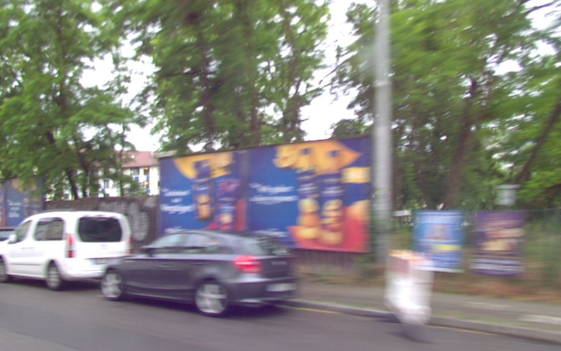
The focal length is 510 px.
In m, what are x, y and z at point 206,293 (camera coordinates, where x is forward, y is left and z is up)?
(8.02, 1.19, -1.84)

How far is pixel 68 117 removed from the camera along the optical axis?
20.1 meters

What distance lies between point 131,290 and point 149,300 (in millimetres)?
523

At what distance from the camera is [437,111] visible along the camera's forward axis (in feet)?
83.6

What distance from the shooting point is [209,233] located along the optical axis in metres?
14.3

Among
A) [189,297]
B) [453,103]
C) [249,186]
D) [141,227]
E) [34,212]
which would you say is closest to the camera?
[189,297]

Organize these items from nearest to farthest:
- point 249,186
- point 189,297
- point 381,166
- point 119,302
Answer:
point 189,297, point 119,302, point 381,166, point 249,186

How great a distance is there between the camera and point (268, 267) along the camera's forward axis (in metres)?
7.96

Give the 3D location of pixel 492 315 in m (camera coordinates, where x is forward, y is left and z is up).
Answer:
(9.24, -3.80, -2.45)

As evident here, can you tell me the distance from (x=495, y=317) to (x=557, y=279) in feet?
4.36

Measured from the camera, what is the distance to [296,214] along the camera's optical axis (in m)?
12.5

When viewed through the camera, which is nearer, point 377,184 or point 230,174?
point 377,184

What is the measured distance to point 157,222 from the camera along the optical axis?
15770mm

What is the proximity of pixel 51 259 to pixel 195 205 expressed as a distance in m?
4.65

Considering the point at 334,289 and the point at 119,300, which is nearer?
the point at 119,300

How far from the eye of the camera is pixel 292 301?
27.7 ft

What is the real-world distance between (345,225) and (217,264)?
4.36 m

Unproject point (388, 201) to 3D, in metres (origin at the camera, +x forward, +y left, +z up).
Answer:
(11.29, -2.36, -0.56)

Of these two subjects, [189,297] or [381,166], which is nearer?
[189,297]

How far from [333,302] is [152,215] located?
8.22 meters

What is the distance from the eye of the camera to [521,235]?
9.37m

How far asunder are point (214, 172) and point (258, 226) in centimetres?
221

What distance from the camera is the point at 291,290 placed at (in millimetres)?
8168
